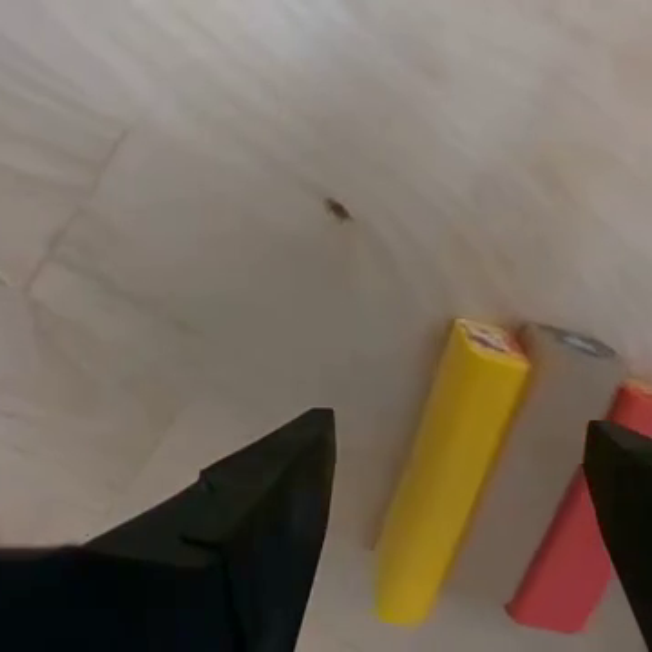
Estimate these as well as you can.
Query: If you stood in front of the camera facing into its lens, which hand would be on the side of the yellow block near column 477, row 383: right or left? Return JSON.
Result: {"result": "left"}
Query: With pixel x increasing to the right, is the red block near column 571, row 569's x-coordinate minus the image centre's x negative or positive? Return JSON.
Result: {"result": "positive"}
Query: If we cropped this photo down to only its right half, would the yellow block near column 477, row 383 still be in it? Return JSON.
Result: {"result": "yes"}
